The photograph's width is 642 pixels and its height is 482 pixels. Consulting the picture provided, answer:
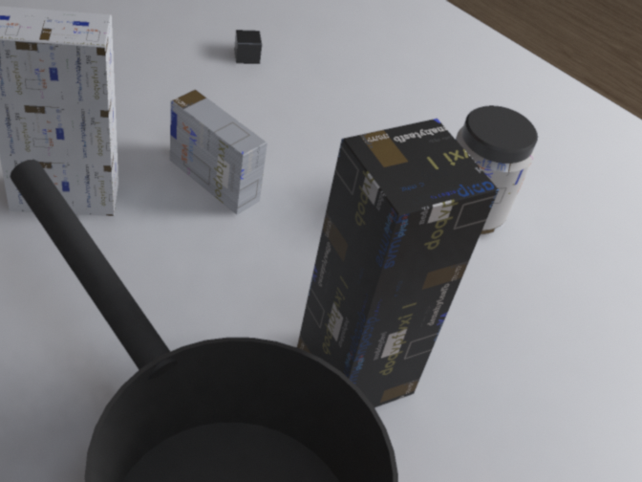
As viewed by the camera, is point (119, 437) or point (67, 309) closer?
point (119, 437)

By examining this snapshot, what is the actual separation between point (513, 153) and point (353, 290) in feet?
0.758

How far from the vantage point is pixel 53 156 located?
24.93 inches

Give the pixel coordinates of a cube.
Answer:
[247,47]

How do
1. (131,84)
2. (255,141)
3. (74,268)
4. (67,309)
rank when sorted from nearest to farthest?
(74,268) → (67,309) → (255,141) → (131,84)

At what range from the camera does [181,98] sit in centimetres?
69.7

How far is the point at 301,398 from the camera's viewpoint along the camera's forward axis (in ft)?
1.743

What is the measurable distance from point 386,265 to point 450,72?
496 mm

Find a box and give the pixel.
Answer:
[217,151]

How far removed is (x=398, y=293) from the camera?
492mm

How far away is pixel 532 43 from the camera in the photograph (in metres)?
2.761

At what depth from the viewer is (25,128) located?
61.1 cm

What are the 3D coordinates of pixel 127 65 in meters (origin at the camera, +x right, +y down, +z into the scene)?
(-0.197, -0.179, 0.832)

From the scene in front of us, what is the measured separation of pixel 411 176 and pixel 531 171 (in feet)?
1.265

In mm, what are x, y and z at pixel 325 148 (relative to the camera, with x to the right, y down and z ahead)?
(4, -88, 787)

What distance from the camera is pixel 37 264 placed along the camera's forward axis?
63.9cm

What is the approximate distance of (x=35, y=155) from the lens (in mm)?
631

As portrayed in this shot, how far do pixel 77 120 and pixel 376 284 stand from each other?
278 mm

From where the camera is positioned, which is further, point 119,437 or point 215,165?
point 215,165
